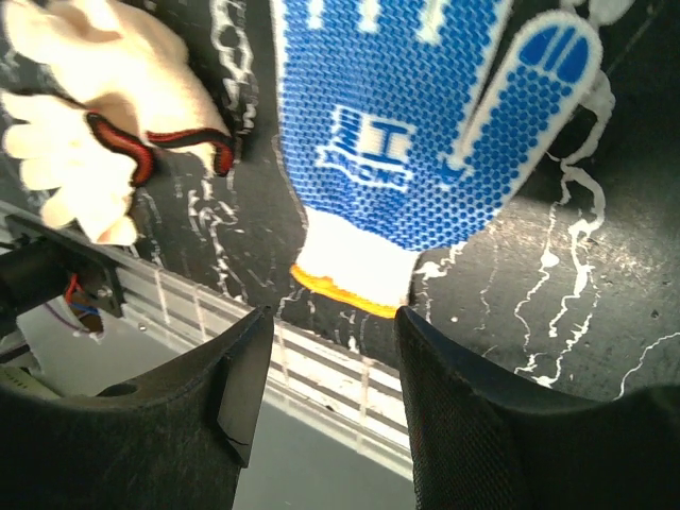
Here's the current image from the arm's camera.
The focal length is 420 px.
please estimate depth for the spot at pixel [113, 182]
The camera is 31.5 centimetres from the spot at pixel [113, 182].

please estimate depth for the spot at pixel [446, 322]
The camera is 22.6 centimetres from the spot at pixel [446, 322].

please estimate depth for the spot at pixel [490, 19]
The camera is 15.2 centimetres from the spot at pixel [490, 19].

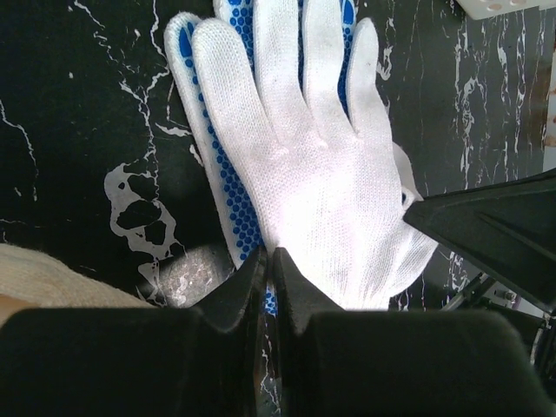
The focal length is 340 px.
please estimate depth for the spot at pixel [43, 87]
The camera is 11.3 centimetres from the spot at pixel [43, 87].

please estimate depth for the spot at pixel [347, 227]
The camera is 17.4 centimetres from the spot at pixel [347, 227].

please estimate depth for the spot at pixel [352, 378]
The camera is 3.0 centimetres from the spot at pixel [352, 378].

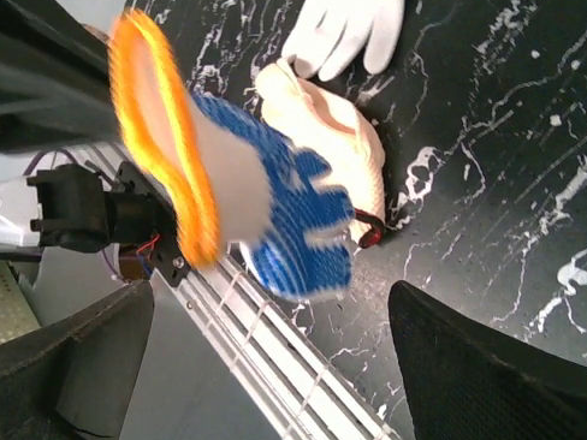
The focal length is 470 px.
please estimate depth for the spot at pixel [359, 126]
The camera is 37.9 centimetres from the spot at pixel [359, 126].

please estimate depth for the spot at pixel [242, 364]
The camera is 48.6 centimetres from the spot at pixel [242, 364].

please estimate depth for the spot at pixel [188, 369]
The camera is 53.9 centimetres from the spot at pixel [188, 369].

